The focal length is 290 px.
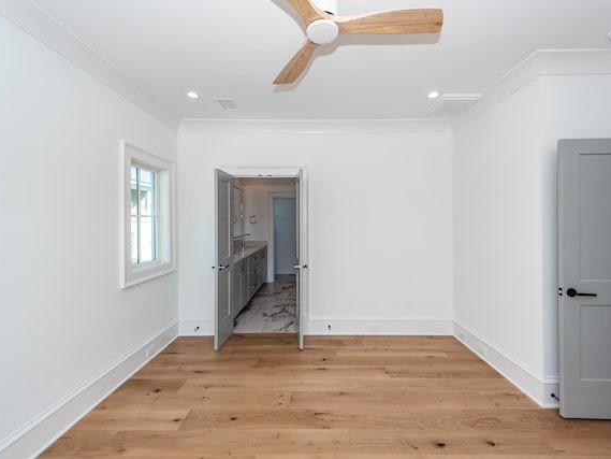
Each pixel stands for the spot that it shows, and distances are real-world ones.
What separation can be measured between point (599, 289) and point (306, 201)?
259 cm

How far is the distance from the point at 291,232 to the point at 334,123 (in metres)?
4.95

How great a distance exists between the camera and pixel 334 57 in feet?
7.31

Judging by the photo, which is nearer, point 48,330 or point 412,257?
point 48,330

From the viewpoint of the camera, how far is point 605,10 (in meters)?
1.70

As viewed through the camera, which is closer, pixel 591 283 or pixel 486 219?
pixel 591 283

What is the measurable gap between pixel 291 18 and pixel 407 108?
1821mm

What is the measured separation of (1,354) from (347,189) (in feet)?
10.6

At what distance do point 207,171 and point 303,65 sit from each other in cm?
232

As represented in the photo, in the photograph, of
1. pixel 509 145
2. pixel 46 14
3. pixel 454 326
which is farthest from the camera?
pixel 454 326

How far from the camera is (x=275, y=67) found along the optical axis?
2.41 metres

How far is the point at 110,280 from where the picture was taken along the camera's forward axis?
2485mm

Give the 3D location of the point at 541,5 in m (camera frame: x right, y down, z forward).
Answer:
(1.42, -1.34, 1.67)

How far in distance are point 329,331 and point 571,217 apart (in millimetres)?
2695

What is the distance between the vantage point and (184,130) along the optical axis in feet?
12.1

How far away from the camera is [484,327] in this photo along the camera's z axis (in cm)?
296

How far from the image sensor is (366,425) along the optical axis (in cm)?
203

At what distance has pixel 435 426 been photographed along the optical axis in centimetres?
201

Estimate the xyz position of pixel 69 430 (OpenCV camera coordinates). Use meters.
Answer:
(-1.63, 1.39, 2.04)

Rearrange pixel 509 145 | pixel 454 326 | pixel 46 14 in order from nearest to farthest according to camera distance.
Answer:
pixel 46 14 → pixel 509 145 → pixel 454 326

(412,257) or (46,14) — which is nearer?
(46,14)

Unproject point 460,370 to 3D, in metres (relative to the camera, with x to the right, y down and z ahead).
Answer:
(1.51, 1.37, 2.75)

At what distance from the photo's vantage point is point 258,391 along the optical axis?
2.46 meters
